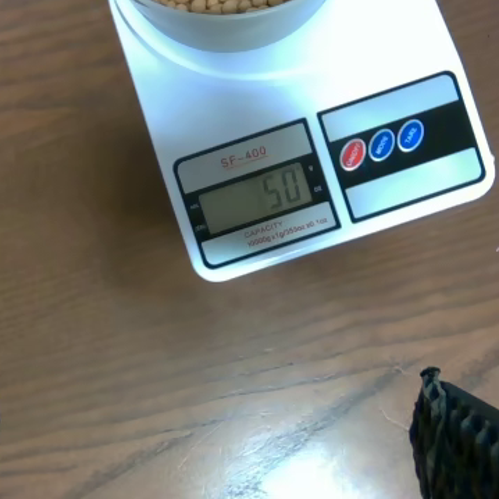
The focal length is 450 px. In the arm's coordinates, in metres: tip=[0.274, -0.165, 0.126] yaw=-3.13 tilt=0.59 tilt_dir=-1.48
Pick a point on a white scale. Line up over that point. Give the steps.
White scale: at (317, 132)
Spot straight below the gripper: (217, 352)
Error right in the image ≈ 0.048 m
Error up in the image ≈ 0.105 m
Image right, in the arm's axes = (cos(yaw), sin(yaw)) = (cos(-3.13), sin(-3.13)) = (-1.000, -0.012)
Image up, in the arm's axes = (-sin(yaw), cos(yaw)) = (0.012, -1.000)
Move = error right × image right + error up × image up = 0.048 × (-1.000, -0.012) + 0.105 × (0.012, -1.000) = (-0.047, -0.106) m
Target = tip + move = (0.274, -0.165) + (-0.047, -0.106) = (0.227, -0.271) m
Distance to move = √((-0.047)² + (-0.106)²) = 0.116 m
Already lined up (within 0.02 m)? 0.116 ≥ 0.02, so no
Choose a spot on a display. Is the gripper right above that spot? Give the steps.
Display: at (267, 193)
Spot straight below the gripper: (217, 352)
Error right in the image ≈ 0.024 m
Error up in the image ≈ 0.076 m
Image right, in the arm's axes = (cos(yaw), sin(yaw)) = (cos(-3.13), sin(-3.13)) = (-1.000, -0.012)
Image up, in the arm's axes = (-sin(yaw), cos(yaw)) = (0.012, -1.000)
Move = error right × image right + error up × image up = 0.024 × (-1.000, -0.012) + 0.076 × (0.012, -1.000) = (-0.023, -0.076) m
Target = tip + move = (0.274, -0.165) + (-0.023, -0.076) = (0.251, -0.241) m
Distance to move = √((-0.023)² + (-0.076)²) = 0.079 m
Lined up (within 0.02 m)? 0.079 ≥ 0.02, so no
